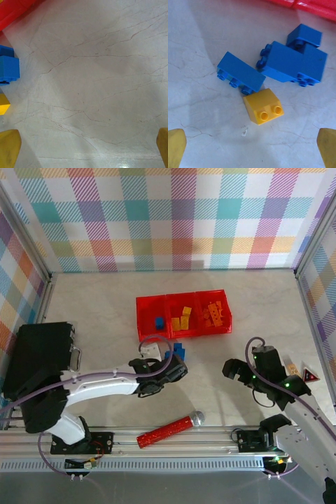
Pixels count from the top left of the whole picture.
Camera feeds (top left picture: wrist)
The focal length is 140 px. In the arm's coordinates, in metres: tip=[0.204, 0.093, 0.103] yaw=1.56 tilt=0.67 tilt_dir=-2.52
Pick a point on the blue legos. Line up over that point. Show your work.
Blue legos: pixel (2, 66)
Where the gripper would land: (119, 115)
Gap right in the picture: about -0.194 m
Gap up in the picture: about 0.078 m
Picture right, in the arm's axes = (cos(yaw), sin(yaw)) = (cos(1.56), sin(1.56)) = (0.011, 1.000)
Picture up, in the arm's axes = (-sin(yaw), cos(yaw)) = (-1.000, 0.011)
Move = gap right * picture right + gap up * picture up = -0.194 * (0.011, 1.000) + 0.078 * (-1.000, 0.011) = (-0.080, -0.193) m
Goal = tip + move = (0.204, 0.093) + (-0.080, -0.193) = (0.124, -0.100) m
Length of the move = sqrt((-0.080)^2 + (-0.193)^2) = 0.209 m
Lined up already (within 0.02 m)? 0.209 >= 0.02, so no
